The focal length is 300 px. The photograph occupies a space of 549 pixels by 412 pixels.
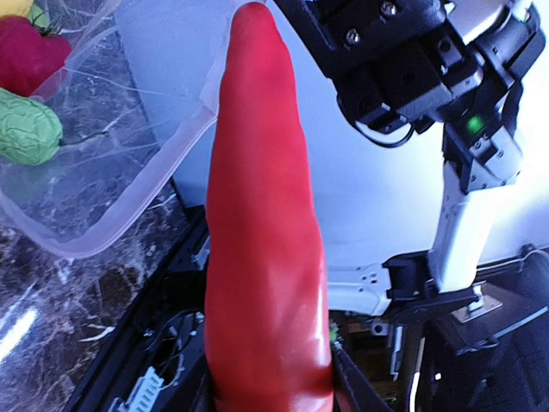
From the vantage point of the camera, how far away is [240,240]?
0.245ft

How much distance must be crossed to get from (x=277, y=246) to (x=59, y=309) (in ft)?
1.016

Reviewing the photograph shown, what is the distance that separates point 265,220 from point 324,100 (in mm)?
451

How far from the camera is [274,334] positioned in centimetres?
7.0

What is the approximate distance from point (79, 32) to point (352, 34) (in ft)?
1.368

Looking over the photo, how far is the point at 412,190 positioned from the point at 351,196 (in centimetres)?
12.6

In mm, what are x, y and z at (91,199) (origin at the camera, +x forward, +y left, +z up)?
(329, 233, 9)

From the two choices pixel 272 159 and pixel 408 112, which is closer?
pixel 272 159

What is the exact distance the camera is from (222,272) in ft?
0.250

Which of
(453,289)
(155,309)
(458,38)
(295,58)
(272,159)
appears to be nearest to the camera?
(272,159)

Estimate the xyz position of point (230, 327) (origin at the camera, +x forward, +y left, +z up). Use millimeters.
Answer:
(73, 11, -32)

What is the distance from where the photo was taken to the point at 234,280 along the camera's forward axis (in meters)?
0.074

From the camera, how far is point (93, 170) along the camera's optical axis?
1.107 ft

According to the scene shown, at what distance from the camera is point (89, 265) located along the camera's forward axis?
305 millimetres

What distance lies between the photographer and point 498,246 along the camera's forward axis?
1.776ft

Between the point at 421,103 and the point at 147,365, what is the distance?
443mm

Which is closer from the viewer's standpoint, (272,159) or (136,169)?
(272,159)

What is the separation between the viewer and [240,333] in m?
0.072

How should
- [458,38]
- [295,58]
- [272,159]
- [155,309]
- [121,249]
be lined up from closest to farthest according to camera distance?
[272,159]
[458,38]
[121,249]
[155,309]
[295,58]

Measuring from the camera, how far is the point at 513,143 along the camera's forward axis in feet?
0.559

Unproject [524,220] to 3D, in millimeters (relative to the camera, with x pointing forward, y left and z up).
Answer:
(496, -559, -31)

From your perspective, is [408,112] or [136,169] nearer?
[408,112]

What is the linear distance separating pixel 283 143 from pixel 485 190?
233mm
